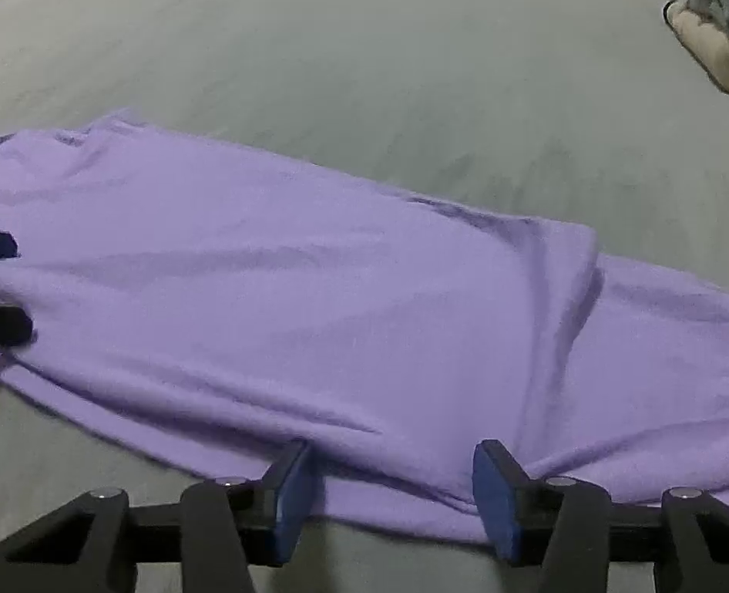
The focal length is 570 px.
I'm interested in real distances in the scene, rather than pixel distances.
From the spot at pixel (381, 210), how far is the spot at pixel (105, 79)?
Looks like 33.8 cm.
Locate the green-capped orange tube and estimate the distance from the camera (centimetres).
I don't see a green-capped orange tube.
Where in the image can you see the shirt?
(265, 294)
Which one's further back, the spot at pixel (35, 169) or the spot at pixel (125, 69)?
I think the spot at pixel (125, 69).
